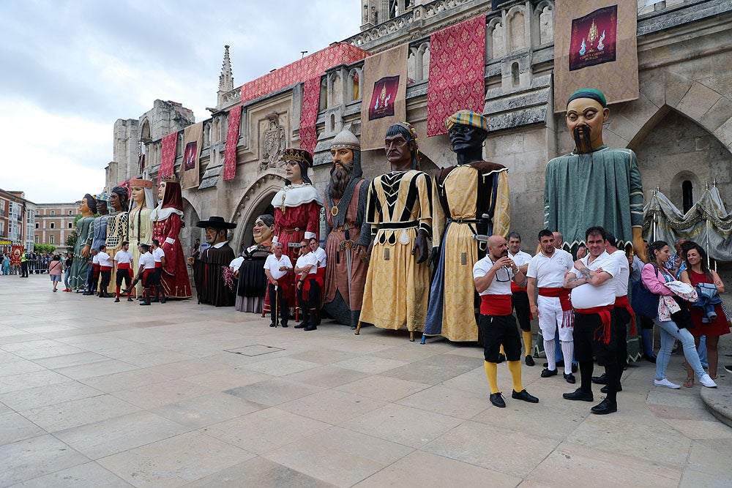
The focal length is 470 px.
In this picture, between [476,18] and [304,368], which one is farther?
[476,18]

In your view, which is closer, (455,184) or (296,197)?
(455,184)

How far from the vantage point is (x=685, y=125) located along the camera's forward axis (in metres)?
5.81

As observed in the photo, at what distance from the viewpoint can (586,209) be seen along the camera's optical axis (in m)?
4.82

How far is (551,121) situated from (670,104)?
4.32 feet

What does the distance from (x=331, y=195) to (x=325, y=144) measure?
7.23ft

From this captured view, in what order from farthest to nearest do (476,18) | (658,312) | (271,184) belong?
(271,184)
(476,18)
(658,312)

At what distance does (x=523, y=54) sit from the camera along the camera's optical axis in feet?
21.0

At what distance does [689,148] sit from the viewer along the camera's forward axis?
5.79 meters

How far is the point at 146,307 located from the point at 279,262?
158 inches

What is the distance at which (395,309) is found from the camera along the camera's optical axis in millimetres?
6250

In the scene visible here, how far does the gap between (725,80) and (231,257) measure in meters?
8.75

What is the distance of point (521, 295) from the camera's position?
5059 millimetres

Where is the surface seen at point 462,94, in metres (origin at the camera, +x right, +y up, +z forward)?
(1.45, 2.26, 7.08)

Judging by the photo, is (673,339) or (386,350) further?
(386,350)

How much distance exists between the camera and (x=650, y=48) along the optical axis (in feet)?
18.4

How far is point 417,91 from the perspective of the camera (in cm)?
770

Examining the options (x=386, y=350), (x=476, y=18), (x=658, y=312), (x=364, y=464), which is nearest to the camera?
(x=364, y=464)

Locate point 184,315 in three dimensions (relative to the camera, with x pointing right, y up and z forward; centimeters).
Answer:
(-320, -126, 830)

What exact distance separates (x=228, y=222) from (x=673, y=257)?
9.49 m

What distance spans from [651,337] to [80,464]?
5.49 m

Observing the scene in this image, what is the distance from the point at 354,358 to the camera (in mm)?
4863

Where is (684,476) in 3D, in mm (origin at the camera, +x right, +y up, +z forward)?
(1528, -1116, 2258)
